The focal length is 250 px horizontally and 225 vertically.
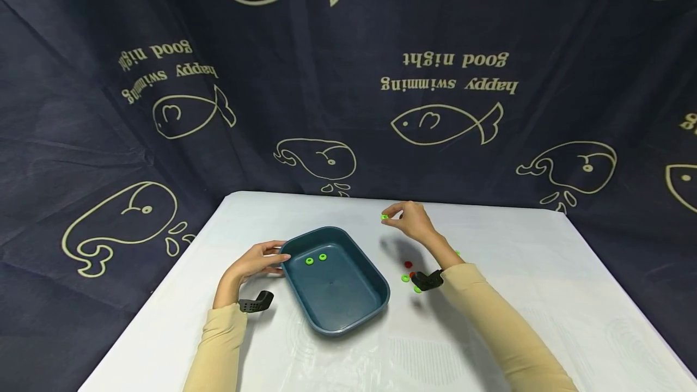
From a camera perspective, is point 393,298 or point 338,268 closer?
point 393,298

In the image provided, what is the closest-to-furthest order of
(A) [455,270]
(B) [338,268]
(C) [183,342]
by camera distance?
(A) [455,270]
(C) [183,342]
(B) [338,268]

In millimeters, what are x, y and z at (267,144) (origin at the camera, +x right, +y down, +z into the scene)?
(-208, -149, 658)

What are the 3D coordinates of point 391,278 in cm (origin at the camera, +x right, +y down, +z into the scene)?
(9.5, 20.1, 56.2)

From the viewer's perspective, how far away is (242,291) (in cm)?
53.3

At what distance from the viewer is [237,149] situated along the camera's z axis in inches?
27.83

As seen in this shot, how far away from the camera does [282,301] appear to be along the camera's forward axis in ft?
1.718

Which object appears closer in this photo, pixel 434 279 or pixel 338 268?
pixel 434 279

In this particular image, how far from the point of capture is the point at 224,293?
43.0 cm

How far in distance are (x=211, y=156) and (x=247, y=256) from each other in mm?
373

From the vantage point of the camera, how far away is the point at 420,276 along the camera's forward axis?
452 mm

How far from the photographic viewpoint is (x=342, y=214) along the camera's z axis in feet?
2.419

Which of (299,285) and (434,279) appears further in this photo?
(299,285)

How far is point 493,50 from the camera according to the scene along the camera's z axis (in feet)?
1.420

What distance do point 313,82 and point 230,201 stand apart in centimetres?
48.8

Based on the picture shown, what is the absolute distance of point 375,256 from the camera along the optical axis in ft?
2.013

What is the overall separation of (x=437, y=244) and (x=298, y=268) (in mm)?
318

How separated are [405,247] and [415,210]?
6.91 inches

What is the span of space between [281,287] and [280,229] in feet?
0.629

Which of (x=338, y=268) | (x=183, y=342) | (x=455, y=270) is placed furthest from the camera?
(x=338, y=268)

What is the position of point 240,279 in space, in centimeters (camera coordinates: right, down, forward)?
(-19.6, 16.9, 46.3)

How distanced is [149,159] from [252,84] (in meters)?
0.269

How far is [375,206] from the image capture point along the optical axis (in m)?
0.758
